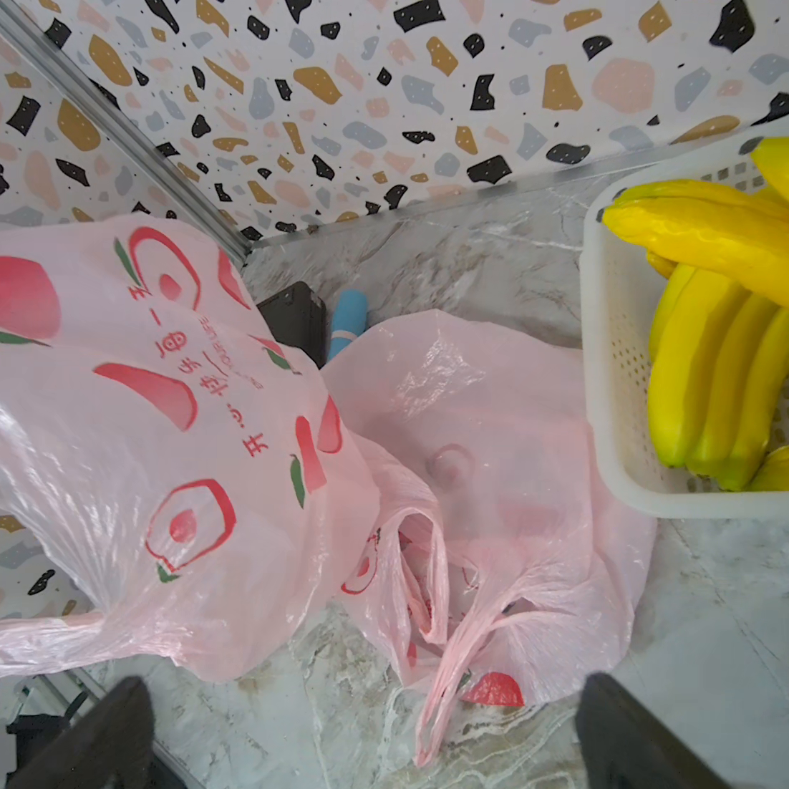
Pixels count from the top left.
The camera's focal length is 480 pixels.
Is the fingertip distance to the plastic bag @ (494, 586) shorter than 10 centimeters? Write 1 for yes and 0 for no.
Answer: 0
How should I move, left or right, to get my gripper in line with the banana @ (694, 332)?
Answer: That's right.
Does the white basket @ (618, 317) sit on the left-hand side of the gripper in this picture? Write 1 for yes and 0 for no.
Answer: 0
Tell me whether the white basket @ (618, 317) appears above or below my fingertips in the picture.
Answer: The white basket @ (618, 317) appears above the fingertips in the picture.
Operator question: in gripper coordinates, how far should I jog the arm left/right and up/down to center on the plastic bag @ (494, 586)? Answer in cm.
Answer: It's 10.2 centimeters right and 19.7 centimeters down in the gripper's frame.
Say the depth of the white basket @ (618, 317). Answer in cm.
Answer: That's 37.1 centimeters.
